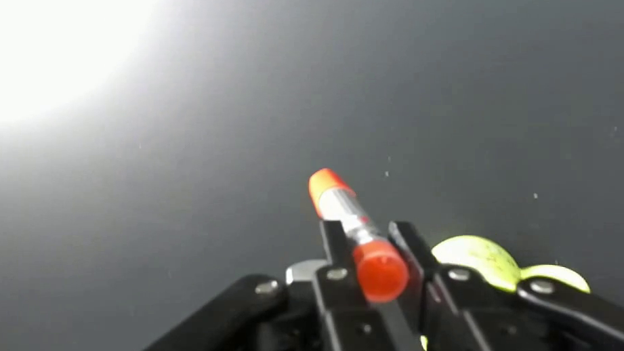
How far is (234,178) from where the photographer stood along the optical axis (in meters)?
0.469

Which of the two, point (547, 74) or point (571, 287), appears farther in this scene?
point (547, 74)

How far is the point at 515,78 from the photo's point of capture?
1.342 ft

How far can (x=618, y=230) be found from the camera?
0.420 meters

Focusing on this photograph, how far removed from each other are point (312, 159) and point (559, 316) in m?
0.346

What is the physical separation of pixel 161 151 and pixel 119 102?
6.2 cm

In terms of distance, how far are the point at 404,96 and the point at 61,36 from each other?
1.077 ft

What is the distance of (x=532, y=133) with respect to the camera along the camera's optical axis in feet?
1.364

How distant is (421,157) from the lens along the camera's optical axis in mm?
435

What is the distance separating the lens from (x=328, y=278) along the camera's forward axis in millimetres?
125

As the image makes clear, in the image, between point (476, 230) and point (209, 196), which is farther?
point (209, 196)

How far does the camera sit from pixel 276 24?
1.420ft

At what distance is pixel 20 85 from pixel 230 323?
492mm

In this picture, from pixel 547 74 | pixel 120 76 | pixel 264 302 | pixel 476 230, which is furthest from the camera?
pixel 120 76

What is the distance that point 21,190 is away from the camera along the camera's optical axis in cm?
51.5

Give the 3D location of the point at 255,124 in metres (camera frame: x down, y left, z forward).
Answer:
(-0.047, 0.052, 0.455)

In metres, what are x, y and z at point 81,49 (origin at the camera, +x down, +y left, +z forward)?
(-0.121, 0.221, 0.471)

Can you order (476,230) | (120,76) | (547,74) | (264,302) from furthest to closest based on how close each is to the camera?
(120,76) > (476,230) > (547,74) > (264,302)

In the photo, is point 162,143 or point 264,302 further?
point 162,143

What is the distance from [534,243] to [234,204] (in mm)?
268

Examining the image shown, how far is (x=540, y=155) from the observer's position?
41.8 cm

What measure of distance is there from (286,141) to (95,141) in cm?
19.6

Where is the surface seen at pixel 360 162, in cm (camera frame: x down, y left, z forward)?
(-1.1, -4.3, 44.5)
